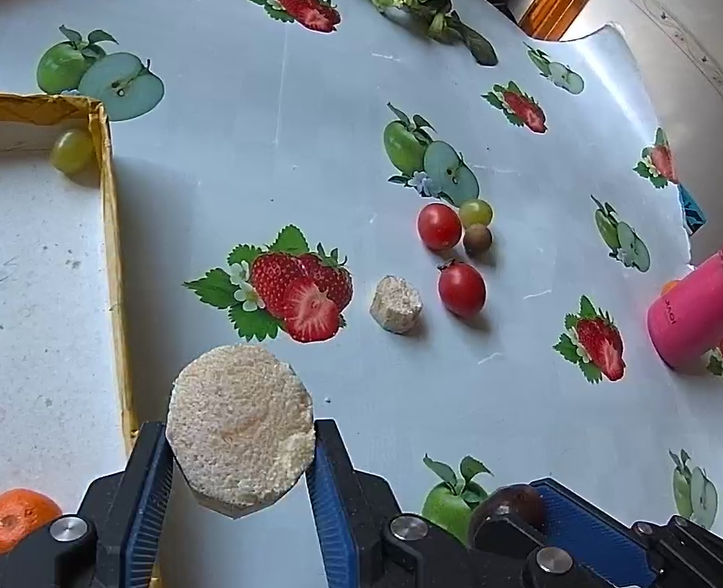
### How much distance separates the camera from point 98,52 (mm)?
276 millimeters, roughly.

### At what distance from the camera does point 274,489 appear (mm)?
Looks like 100 millimeters.

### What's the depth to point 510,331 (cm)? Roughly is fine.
Somewhere near 33 centimeters.

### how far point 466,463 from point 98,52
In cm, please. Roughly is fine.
Best guess: 35 centimeters.

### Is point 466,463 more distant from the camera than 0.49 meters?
No

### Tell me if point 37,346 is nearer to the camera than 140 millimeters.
No

